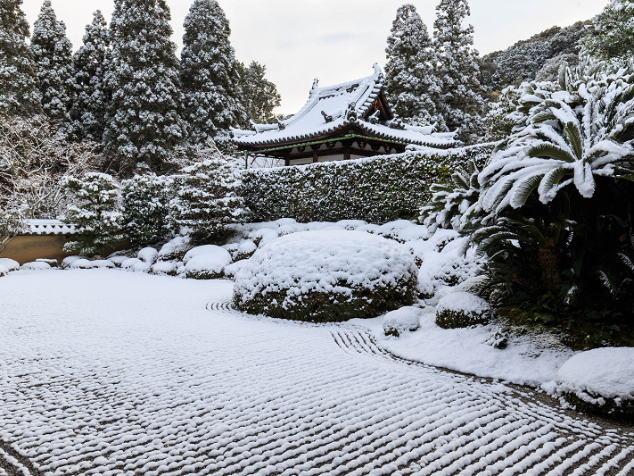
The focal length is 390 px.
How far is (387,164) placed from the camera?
11003 millimetres

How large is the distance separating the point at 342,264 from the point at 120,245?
11.8 metres

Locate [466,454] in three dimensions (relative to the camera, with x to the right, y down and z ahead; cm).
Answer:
(91, 131, 243)

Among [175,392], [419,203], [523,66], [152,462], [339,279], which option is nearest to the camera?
[152,462]

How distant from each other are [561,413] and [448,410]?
2.78 ft

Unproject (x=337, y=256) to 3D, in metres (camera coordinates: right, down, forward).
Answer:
(0.31, 0.28, 5.97)

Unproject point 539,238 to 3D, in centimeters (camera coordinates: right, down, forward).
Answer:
(228, 0, 414)

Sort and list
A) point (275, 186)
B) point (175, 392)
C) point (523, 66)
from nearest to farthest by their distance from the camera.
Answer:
1. point (175, 392)
2. point (275, 186)
3. point (523, 66)

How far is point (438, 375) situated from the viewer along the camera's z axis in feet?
12.5

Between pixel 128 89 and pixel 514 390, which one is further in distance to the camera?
pixel 128 89

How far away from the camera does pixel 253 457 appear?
7.57ft

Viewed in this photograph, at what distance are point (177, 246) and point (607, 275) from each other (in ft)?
37.8

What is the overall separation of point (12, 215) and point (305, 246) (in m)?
10.2

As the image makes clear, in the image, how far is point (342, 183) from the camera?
38.7ft

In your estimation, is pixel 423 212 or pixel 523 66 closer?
pixel 423 212

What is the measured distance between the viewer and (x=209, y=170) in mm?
12757

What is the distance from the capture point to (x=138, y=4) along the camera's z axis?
2196 cm

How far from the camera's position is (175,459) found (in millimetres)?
2267

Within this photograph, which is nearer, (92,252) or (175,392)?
(175,392)

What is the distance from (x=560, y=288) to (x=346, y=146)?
1114 centimetres

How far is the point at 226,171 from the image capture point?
500 inches

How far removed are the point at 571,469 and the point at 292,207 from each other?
36.2ft

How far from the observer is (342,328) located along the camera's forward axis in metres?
5.53
